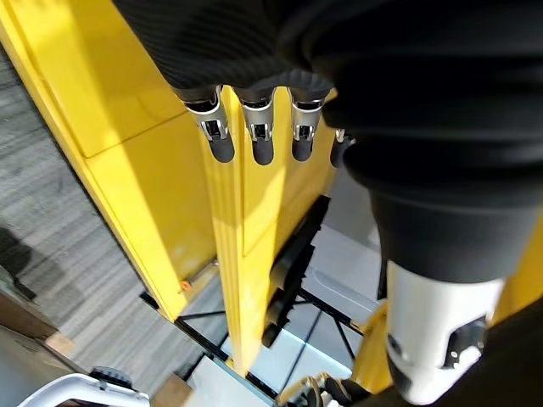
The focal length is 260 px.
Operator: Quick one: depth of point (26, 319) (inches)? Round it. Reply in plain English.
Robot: 22 inches.
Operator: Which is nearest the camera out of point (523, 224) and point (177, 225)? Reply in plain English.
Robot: The nearer one is point (523, 224).
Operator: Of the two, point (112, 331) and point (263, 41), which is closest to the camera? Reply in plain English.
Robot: Point (263, 41), I think.
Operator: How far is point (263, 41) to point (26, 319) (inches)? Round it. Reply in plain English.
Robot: About 29 inches, straight-line.
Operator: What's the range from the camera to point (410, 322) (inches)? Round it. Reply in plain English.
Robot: Roughly 3 inches.
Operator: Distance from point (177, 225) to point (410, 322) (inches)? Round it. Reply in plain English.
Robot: About 32 inches.
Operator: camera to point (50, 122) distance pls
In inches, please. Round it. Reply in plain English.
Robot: About 18 inches from the camera.
